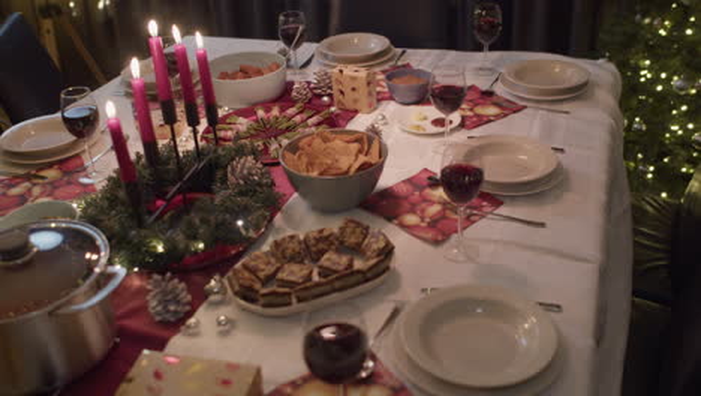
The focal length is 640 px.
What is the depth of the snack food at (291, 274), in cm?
98.4
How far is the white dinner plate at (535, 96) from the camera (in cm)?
167.7
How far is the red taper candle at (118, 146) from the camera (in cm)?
100.5
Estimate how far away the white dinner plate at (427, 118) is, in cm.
160.6
